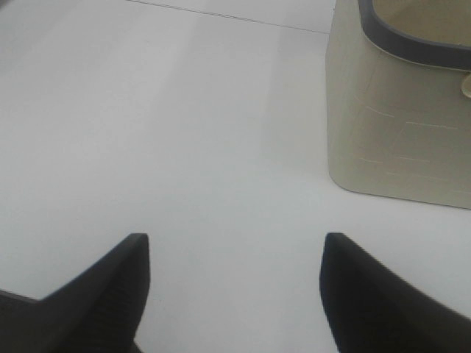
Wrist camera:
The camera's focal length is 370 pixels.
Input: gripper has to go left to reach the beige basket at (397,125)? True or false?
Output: false
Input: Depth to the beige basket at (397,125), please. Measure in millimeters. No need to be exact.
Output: 337
